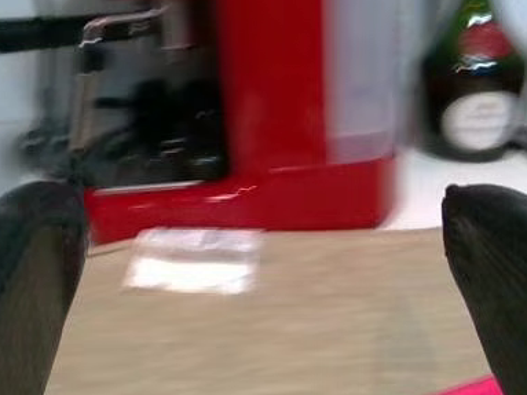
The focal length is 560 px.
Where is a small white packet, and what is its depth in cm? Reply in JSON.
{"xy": [175, 259], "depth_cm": 36.1}
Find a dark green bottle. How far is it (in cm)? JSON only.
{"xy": [474, 66], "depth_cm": 47.8}
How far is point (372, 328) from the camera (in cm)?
29.0
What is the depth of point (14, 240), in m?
0.07
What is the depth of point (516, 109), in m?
0.49
